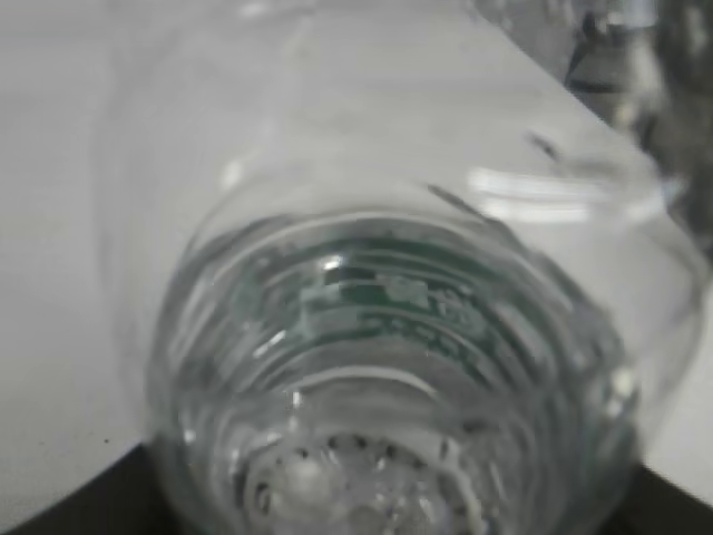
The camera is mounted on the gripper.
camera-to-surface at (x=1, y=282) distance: 0.219 m
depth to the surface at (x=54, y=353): 0.203 m
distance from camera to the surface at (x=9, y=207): 0.240 m
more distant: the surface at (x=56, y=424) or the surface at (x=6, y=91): the surface at (x=6, y=91)
